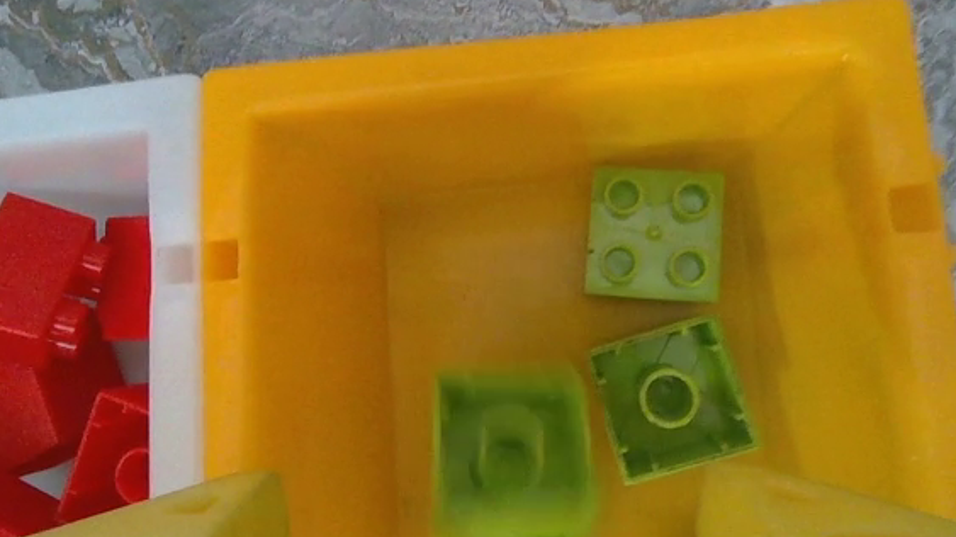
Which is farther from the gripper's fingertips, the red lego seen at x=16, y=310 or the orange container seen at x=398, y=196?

red lego

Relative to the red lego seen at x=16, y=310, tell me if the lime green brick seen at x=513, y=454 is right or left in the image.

right

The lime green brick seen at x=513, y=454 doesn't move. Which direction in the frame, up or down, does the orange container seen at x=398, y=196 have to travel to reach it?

down

